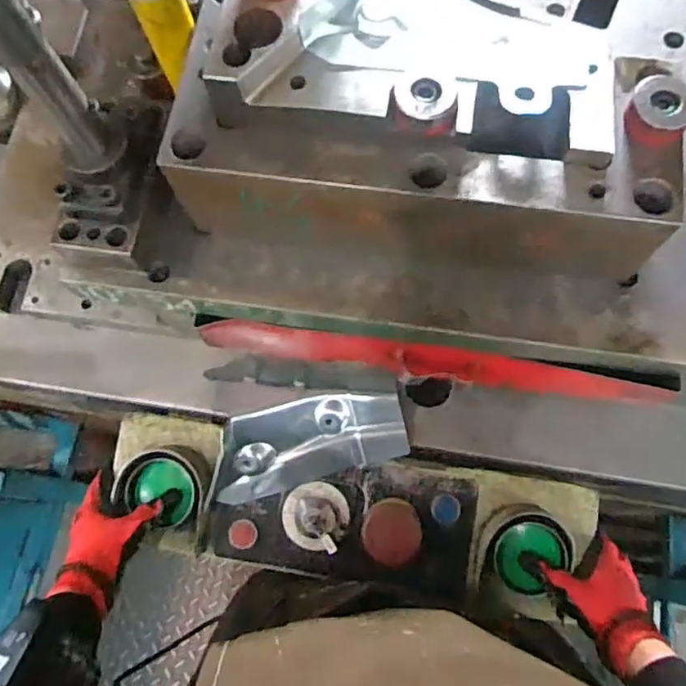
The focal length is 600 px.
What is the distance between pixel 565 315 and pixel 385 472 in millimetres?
244

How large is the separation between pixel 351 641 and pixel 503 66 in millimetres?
401

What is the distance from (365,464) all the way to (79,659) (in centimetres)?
29.1

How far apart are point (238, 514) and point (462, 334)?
307 millimetres

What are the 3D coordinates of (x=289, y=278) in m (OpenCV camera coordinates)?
(-0.046, -0.057, 0.531)

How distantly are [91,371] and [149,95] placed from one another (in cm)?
29.9

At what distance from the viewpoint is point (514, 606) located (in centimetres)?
61.3

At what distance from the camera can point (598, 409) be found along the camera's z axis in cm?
59.6

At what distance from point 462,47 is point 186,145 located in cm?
21.9

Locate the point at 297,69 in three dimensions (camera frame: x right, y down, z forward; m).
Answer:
(-0.032, -0.195, 0.426)

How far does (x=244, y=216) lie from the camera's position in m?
0.515

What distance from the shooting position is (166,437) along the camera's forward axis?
647 millimetres

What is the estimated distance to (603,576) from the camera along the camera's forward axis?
0.533 m

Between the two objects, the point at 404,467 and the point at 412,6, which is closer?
the point at 412,6

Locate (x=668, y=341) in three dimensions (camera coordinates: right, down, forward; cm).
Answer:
(27.1, -0.1, 49.1)

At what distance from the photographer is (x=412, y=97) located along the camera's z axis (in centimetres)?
40.7

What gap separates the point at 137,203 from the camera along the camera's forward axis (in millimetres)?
502

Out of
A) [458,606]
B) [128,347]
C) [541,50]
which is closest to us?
[541,50]

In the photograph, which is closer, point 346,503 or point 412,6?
point 412,6

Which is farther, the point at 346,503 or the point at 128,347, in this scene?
the point at 128,347

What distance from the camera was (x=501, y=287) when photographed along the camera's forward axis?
486 mm

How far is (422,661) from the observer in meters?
0.337

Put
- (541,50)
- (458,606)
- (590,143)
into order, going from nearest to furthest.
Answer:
(590,143) < (541,50) < (458,606)
